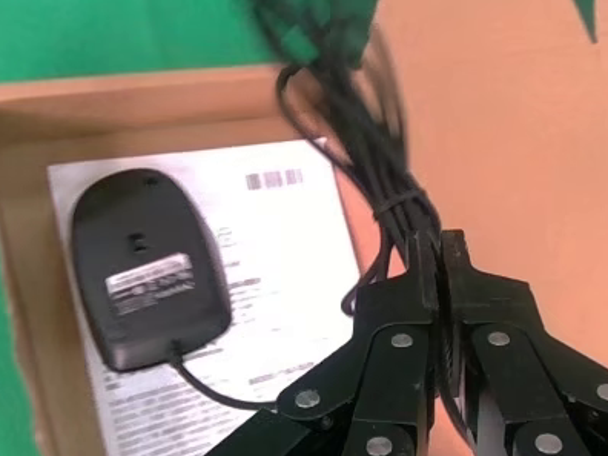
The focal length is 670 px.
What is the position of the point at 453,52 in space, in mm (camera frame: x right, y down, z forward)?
(89, -103, 390)

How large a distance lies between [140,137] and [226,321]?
0.356ft

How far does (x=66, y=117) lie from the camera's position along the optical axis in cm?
33.4

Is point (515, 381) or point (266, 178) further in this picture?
point (266, 178)

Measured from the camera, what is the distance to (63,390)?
322 millimetres

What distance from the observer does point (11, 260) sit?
327 millimetres

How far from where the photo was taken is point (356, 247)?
38.9 centimetres

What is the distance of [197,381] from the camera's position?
33.7 cm

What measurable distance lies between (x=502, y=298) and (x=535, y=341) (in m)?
0.016

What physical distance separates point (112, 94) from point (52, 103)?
2.6cm

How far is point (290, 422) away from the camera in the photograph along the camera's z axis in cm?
9.6

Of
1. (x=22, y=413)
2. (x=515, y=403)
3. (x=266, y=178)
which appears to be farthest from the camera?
(x=266, y=178)

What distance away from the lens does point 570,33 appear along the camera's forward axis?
0.429m

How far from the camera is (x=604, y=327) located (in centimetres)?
37.7

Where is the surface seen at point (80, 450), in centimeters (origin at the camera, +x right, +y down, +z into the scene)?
(-10.0, 10.1, 31.7)

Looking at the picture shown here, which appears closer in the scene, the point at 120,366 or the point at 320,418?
the point at 320,418

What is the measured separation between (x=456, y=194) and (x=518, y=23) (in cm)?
13.1

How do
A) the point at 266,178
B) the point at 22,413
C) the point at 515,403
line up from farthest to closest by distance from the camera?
the point at 266,178 > the point at 22,413 > the point at 515,403

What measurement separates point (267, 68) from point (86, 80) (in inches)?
3.51

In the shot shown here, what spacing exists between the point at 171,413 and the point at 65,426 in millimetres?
46

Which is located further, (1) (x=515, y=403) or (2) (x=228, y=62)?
(2) (x=228, y=62)

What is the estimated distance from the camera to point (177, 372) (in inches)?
13.34

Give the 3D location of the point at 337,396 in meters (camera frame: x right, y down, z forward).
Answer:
(0.005, 0.026, 0.102)
